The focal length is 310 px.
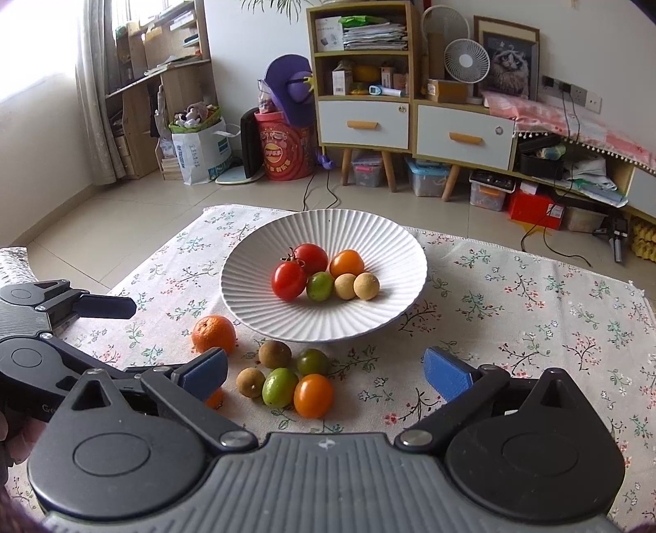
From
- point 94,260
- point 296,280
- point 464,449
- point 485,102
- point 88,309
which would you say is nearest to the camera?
point 464,449

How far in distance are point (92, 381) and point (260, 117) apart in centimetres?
137.2

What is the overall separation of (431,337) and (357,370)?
0.258ft

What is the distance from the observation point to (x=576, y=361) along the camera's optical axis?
21.7cm

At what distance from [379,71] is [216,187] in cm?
94.1

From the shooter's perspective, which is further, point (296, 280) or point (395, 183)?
point (395, 183)

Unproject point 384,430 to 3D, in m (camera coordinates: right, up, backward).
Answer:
(0.044, -0.113, -0.204)

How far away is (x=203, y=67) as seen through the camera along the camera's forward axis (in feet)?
4.425

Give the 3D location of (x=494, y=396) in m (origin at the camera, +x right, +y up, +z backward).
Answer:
(0.047, -0.033, -0.071)

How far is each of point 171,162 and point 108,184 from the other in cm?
83.1

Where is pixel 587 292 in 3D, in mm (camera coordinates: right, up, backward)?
(331, -18, -279)

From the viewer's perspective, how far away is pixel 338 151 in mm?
1212

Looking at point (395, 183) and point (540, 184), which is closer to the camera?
point (540, 184)

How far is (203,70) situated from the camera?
136.4 centimetres

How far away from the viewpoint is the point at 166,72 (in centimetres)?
117.5

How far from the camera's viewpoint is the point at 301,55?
43.75 inches

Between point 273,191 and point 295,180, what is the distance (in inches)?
5.00

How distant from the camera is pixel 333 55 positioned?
953mm

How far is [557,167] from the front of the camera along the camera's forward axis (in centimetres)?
78.5

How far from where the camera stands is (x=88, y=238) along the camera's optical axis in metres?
1.212

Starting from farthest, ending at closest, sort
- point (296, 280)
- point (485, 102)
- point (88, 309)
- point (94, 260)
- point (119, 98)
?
point (119, 98), point (94, 260), point (485, 102), point (296, 280), point (88, 309)

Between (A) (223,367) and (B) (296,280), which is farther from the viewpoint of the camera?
(B) (296,280)

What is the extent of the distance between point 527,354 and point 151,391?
0.965 ft
